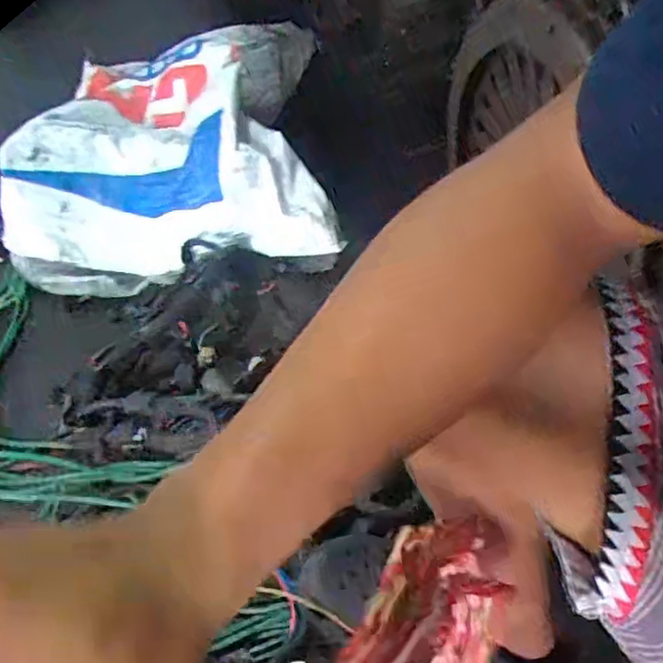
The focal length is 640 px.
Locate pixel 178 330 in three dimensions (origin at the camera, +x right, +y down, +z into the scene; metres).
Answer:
(-0.224, -0.001, 0.928)

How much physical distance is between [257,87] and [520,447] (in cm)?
97.9

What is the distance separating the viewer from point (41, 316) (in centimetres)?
105.1

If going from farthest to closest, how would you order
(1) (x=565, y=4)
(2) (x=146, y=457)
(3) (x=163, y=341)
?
(3) (x=163, y=341), (2) (x=146, y=457), (1) (x=565, y=4)

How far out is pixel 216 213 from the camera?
1.02 metres

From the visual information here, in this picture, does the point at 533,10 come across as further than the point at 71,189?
No

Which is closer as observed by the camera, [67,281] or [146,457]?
[146,457]

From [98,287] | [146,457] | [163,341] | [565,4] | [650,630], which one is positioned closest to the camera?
[650,630]

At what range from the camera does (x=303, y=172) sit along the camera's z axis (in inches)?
40.91

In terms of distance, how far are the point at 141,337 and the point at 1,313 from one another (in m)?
0.33

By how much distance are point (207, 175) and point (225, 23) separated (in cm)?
47.6

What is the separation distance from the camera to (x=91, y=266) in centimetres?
106.8

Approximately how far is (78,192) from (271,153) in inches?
12.89

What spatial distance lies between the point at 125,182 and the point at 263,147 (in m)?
0.25

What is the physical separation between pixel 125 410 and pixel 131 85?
2.812 feet

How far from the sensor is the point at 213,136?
1053 millimetres

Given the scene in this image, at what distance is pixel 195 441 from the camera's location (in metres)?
0.74

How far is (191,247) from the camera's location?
102.8 cm

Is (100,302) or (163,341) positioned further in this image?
(100,302)

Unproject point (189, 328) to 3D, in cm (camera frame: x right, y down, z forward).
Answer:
(-20.8, -0.4, 93.1)

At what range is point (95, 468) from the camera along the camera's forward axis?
74.1 centimetres

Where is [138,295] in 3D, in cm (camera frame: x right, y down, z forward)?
(-31.6, -5.9, 104.1)

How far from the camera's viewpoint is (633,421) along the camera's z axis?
0.978 feet
